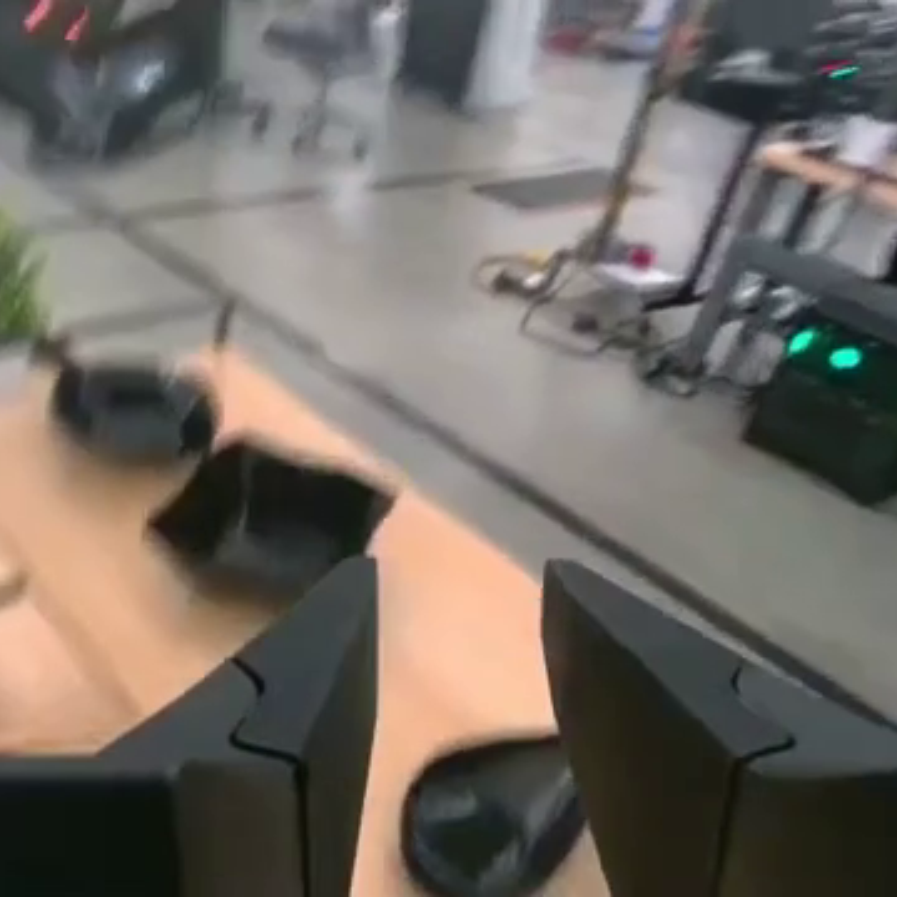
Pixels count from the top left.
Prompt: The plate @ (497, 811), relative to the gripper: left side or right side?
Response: right

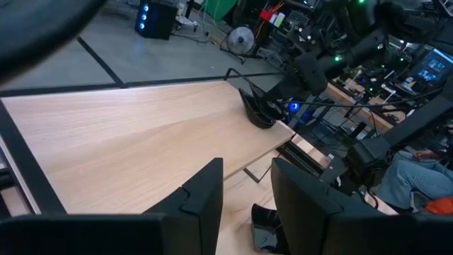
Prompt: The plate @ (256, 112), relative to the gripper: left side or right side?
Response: right

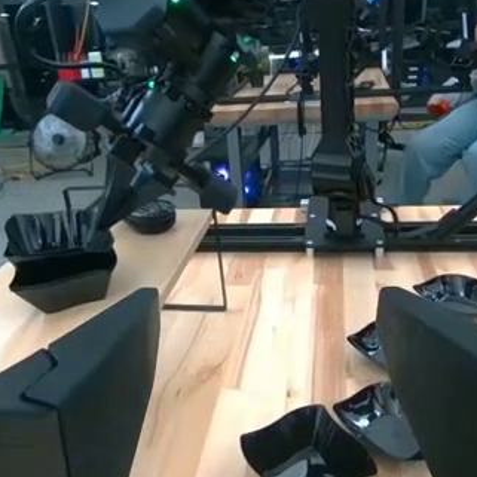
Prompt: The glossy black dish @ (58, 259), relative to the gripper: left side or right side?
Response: left

